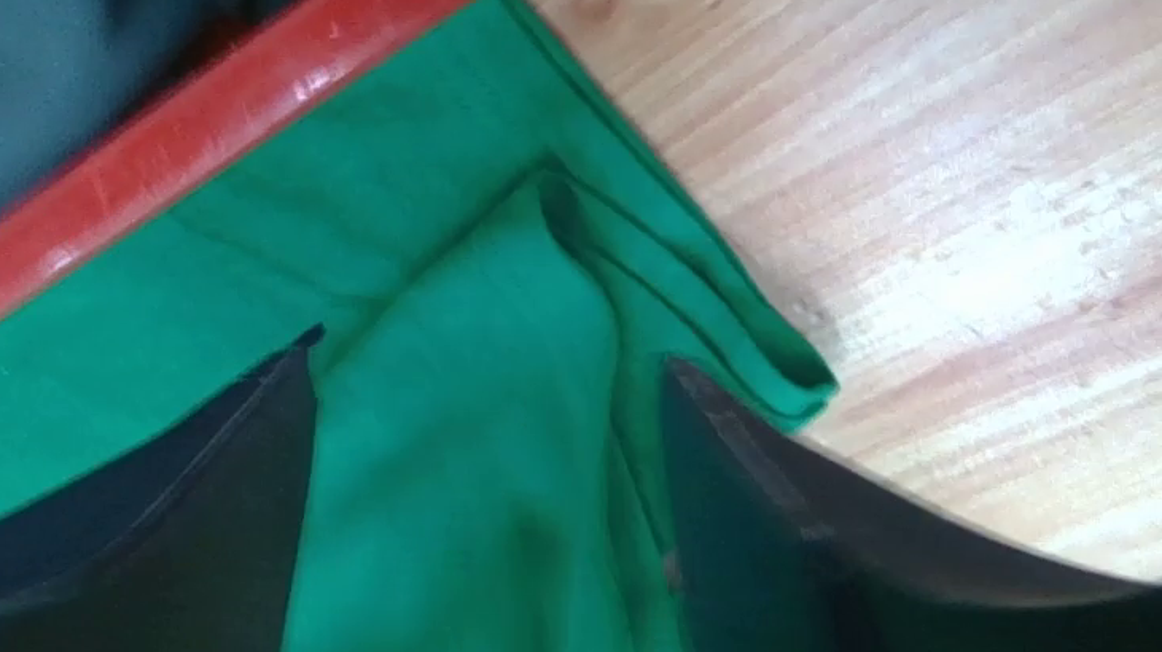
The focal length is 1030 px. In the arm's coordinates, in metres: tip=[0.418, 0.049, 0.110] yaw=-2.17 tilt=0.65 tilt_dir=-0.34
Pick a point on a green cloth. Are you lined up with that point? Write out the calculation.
Green cloth: pixel (456, 220)
Spot straight below the gripper: (565, 229)
Error right in the picture: about -0.026 m
Error up in the picture: about 0.002 m
Picture right, in the arm's axes = (cos(yaw), sin(yaw)) = (cos(-2.17), sin(-2.17)) = (-0.564, -0.826)
Picture up, in the arm's axes = (-sin(yaw), cos(yaw)) = (0.826, -0.564)
Move = error right * picture right + error up * picture up = -0.026 * (-0.564, -0.826) + 0.002 * (0.826, -0.564) = (0.016, 0.020) m
Goal = tip + move = (0.418, 0.049) + (0.016, 0.020) = (0.434, 0.069) m
Distance to move = sqrt(0.016^2 + 0.020^2) = 0.026 m
Lined up (within 0.02 m)? 0.026 >= 0.02, so no
